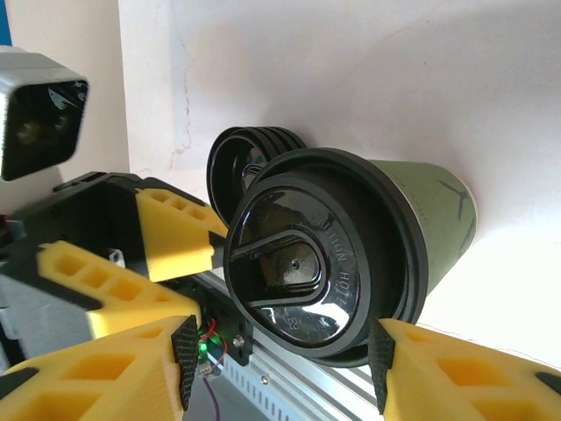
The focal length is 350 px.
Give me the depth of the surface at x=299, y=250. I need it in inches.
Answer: It's roughly 5.4in from the lens.
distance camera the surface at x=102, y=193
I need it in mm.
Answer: Approximately 191mm.
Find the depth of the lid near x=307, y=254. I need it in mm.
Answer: I'd say 135mm.
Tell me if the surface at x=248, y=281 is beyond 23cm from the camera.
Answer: Nope
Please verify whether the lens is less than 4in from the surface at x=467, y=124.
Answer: Nope
